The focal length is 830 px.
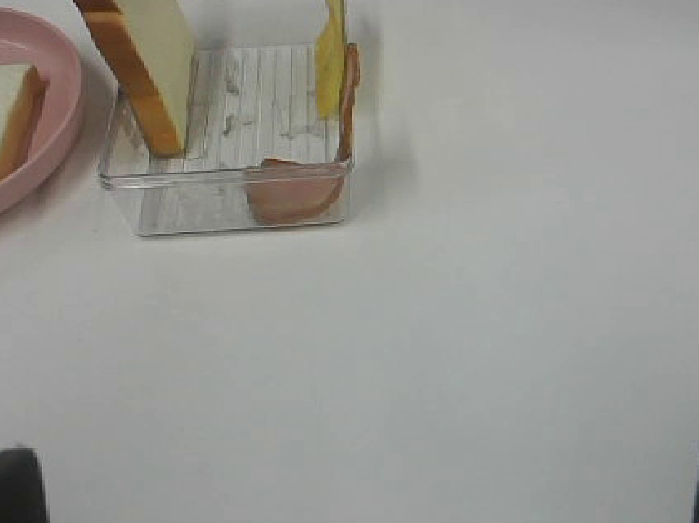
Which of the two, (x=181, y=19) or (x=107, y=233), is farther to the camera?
(x=181, y=19)

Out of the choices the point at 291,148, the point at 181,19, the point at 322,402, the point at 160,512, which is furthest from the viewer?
the point at 181,19

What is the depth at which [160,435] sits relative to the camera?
378 mm

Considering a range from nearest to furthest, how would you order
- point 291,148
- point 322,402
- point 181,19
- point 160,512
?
point 160,512, point 322,402, point 291,148, point 181,19

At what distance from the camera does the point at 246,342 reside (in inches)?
16.09

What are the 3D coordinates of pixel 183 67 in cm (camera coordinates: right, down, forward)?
(-10.4, -12.2, 52.5)

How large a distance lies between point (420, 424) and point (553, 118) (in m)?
0.226

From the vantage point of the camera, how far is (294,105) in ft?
1.732

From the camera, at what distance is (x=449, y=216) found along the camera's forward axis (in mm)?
457

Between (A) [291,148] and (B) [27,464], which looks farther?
(A) [291,148]

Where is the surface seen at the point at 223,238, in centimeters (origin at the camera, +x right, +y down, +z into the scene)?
(-6.9, -1.3, 45.6)

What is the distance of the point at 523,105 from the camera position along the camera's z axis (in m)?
0.514

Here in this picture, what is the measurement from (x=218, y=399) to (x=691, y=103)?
0.332 meters

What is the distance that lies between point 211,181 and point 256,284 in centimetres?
5.8

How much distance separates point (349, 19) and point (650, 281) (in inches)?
11.36

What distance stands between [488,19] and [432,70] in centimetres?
6.8

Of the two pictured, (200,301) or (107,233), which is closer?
(200,301)

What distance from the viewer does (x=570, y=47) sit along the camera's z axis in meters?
0.548

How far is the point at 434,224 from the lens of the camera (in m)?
0.453

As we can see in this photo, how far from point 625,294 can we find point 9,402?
303 mm

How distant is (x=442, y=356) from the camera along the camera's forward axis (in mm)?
396

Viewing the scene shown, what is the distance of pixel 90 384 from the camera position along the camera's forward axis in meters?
0.398

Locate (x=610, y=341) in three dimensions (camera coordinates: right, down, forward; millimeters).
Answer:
(124, 38, 396)
